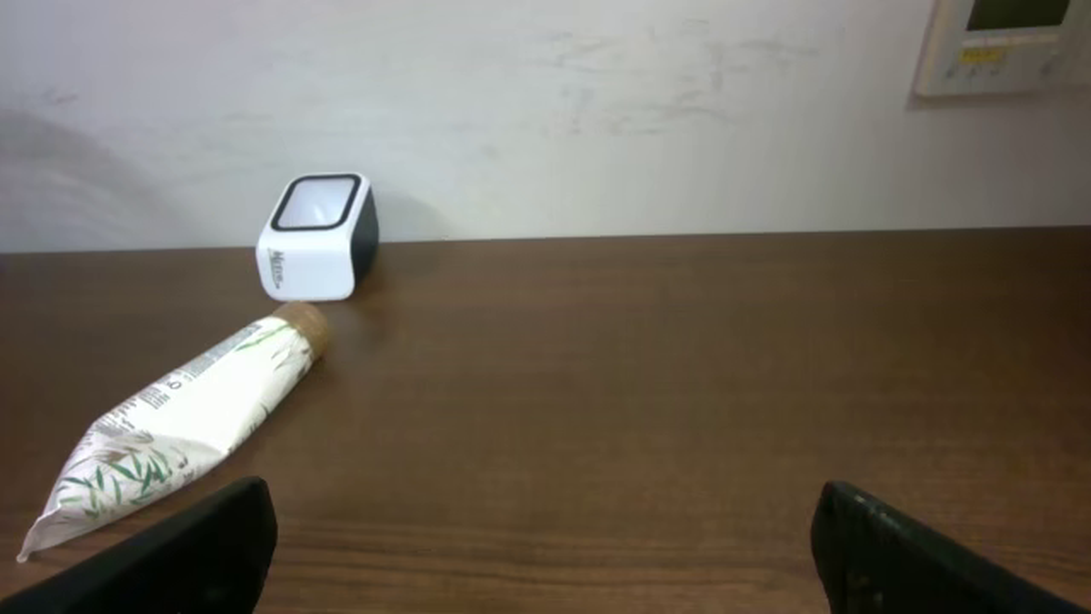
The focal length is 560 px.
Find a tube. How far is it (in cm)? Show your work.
Location: (173, 432)
Opposite edges: (142, 391), (195, 479)
Size in the image = √((195 − 142)² + (479 − 391)²) = 103 px
Real size ≈ 6.4 cm
Depth = focal length × real size ÷ size in the image = 560 × 6.4 ÷ 103 = 34.8 cm
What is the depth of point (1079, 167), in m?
0.57
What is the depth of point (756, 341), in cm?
43.4
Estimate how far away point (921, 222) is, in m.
0.61
